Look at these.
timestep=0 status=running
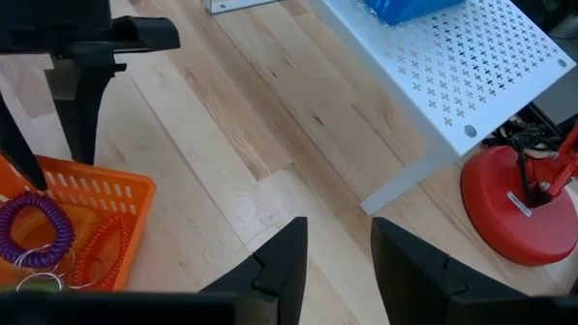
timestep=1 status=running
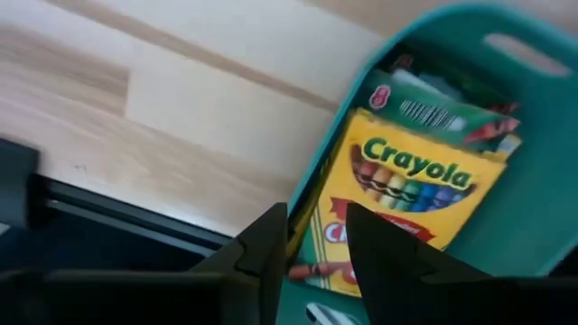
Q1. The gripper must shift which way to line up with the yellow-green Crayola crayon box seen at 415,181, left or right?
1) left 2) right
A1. 2

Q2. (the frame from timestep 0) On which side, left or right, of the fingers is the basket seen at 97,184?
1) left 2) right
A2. 1

